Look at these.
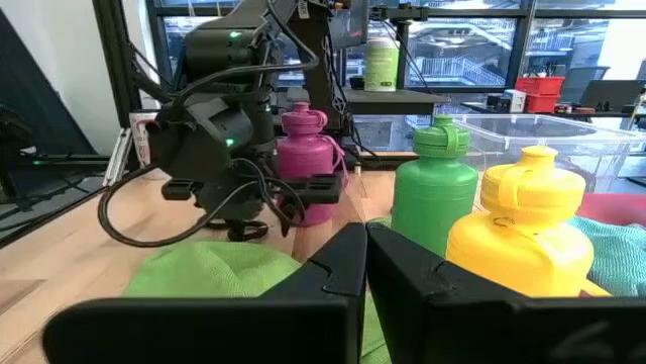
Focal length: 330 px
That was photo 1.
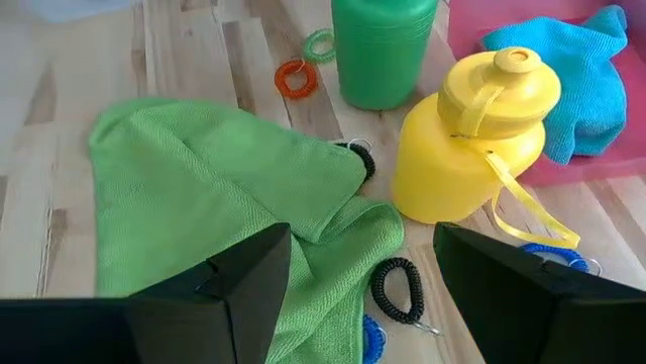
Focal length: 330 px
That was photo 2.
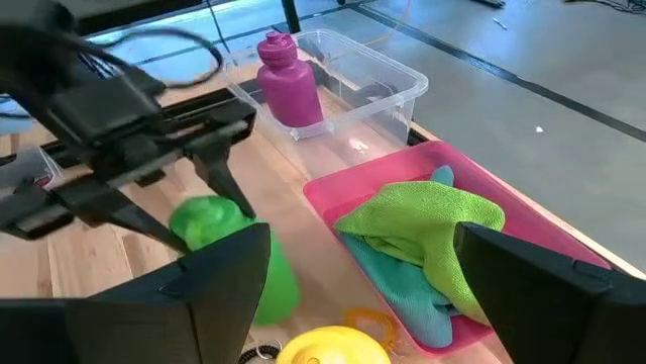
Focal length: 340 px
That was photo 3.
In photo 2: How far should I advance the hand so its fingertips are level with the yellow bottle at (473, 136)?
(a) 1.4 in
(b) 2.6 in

b

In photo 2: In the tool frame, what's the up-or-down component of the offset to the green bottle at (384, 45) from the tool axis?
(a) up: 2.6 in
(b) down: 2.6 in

a

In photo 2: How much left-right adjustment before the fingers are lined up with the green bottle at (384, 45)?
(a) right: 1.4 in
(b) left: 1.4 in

a

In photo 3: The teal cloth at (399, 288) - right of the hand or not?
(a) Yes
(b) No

a

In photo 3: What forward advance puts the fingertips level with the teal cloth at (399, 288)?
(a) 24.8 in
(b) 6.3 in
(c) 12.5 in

b

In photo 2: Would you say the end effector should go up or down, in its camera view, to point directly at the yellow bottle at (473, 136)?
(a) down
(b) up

b

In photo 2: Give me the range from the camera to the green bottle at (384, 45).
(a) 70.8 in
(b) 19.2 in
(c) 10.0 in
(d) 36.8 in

c

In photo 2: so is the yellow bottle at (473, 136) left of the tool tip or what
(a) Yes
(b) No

b

